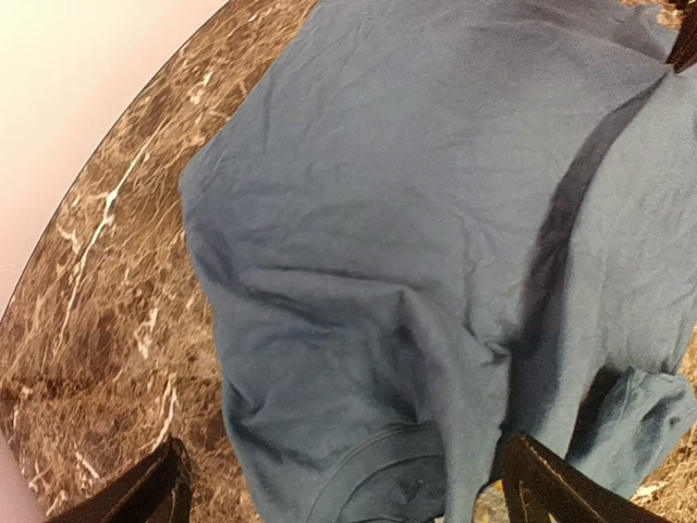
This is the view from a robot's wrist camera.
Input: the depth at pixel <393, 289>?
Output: 22.6 centimeters
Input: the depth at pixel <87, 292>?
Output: 31.6 centimeters
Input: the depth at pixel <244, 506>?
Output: 23.3 centimeters
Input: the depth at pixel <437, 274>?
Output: 23.9 centimeters
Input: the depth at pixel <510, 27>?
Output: 27.7 centimeters
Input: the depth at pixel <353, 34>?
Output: 31.3 centimeters
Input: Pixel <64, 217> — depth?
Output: 35.5 centimeters
